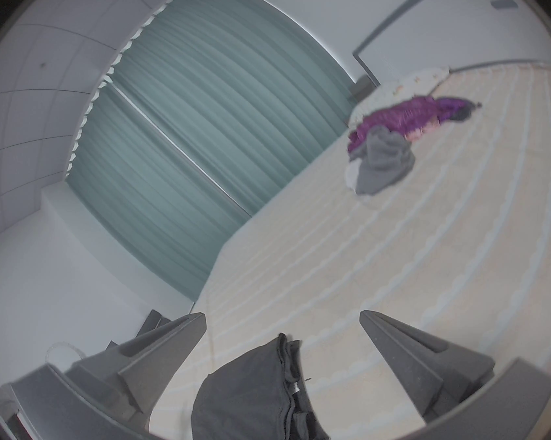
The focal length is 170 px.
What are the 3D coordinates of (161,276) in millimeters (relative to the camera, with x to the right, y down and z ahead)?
(-1618, 772, 2043)

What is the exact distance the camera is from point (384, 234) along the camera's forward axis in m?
0.293

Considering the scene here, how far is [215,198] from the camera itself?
5.543ft

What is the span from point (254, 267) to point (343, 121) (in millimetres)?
1589

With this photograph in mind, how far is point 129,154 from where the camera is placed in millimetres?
1461

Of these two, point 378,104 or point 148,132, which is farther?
point 148,132

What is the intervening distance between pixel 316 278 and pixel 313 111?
1.581 metres

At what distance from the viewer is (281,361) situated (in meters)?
0.233

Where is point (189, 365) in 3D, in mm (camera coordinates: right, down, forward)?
(-303, 495, 425)

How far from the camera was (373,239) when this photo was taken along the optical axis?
12.06 inches

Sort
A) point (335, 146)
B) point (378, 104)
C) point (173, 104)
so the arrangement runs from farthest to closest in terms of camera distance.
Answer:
point (173, 104) → point (335, 146) → point (378, 104)

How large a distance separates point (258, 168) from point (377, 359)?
1.614 meters

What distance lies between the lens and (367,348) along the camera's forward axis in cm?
17.1

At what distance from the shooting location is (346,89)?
1.349 m

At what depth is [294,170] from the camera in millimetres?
1606

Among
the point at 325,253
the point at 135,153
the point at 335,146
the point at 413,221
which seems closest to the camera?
the point at 413,221

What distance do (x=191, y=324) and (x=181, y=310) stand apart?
259.8 cm

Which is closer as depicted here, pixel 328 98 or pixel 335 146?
pixel 335 146

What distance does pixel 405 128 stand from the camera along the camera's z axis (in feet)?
1.367

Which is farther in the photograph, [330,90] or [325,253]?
[330,90]

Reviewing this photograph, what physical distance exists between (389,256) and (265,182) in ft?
4.865

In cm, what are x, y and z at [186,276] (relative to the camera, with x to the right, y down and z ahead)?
(-119.1, 73.8, 204.9)

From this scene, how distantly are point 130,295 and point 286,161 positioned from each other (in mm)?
2437
